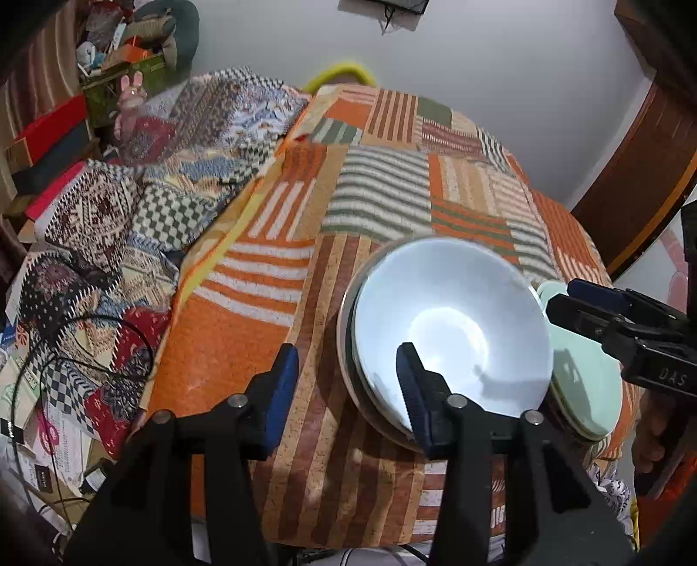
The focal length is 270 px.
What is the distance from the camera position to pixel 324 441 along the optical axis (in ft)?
0.506

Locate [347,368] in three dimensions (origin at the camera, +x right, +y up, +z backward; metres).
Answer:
(-0.001, -0.048, -0.143)

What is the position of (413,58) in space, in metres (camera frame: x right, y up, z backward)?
(0.345, 1.202, -1.043)

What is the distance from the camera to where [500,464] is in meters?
0.138

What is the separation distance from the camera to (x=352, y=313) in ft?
0.500

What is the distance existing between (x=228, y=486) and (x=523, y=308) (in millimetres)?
206

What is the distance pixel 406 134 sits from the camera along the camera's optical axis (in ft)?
1.958

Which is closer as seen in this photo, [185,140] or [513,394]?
[513,394]

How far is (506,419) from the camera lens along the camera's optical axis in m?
0.067

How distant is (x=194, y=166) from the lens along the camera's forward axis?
463 mm

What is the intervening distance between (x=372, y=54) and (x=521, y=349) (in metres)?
1.524

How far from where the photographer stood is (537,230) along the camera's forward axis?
0.328 meters

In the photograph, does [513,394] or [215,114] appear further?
[215,114]

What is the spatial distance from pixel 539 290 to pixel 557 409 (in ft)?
0.408

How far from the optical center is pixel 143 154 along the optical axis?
485 millimetres

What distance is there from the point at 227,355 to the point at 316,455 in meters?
0.099

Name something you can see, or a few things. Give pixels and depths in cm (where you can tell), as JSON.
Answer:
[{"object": "striped quilt", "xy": [270, 331], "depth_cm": 20.7}, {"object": "white bowl", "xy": [449, 322], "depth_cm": 18.8}, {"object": "plate", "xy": [584, 383]}]

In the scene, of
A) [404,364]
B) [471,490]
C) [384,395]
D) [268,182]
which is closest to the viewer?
[471,490]
